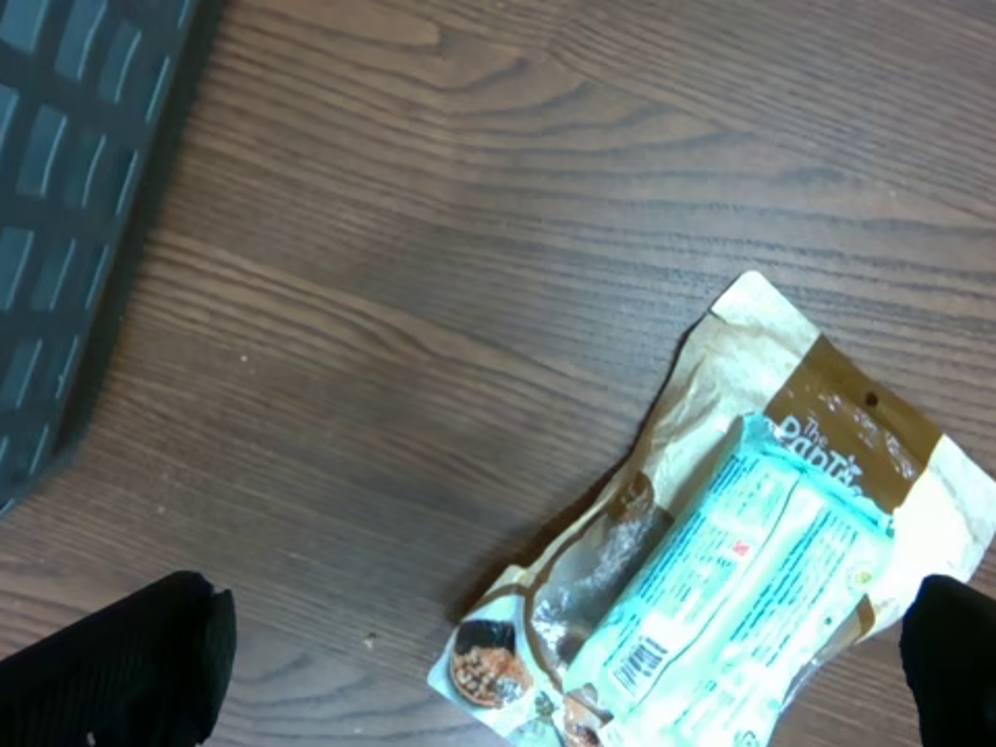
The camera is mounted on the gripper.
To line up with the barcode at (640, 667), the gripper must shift right.
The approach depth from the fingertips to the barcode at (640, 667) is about 11.0 cm.
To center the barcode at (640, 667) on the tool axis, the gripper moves 3.7 cm right and 14.0 cm down.
